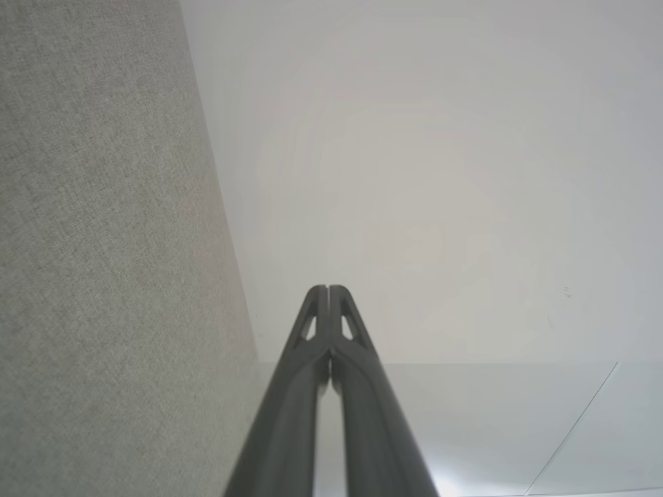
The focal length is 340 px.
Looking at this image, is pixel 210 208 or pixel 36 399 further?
pixel 210 208

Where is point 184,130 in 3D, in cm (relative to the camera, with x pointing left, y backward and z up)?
(12.7, -28.7, 10.2)

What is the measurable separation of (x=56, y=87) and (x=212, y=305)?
22.8cm

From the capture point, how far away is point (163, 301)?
0.243 metres

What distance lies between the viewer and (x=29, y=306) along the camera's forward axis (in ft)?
0.460

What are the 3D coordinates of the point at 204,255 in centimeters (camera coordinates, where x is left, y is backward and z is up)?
(12.1, -32.2, -0.7)

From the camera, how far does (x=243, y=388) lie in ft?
1.456

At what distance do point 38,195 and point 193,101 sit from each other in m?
0.207

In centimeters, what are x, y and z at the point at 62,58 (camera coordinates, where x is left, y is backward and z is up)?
(13.0, -15.5, 9.2)

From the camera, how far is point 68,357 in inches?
6.31

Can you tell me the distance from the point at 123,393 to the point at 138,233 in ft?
0.319

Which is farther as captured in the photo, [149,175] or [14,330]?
[149,175]

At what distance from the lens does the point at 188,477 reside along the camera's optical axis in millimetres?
285

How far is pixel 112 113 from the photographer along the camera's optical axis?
7.55 inches

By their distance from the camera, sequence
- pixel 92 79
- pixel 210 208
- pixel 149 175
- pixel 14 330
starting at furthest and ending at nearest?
pixel 210 208 → pixel 149 175 → pixel 92 79 → pixel 14 330

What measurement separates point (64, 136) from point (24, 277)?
0.227 ft

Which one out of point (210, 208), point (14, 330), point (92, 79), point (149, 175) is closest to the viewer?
point (14, 330)

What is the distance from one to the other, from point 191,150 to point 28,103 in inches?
6.43

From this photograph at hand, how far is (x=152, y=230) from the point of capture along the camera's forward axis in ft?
0.759

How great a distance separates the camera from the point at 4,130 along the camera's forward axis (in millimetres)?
128

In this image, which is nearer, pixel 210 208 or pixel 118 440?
pixel 118 440

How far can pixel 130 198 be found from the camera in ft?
0.681

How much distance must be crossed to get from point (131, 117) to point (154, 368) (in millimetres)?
168
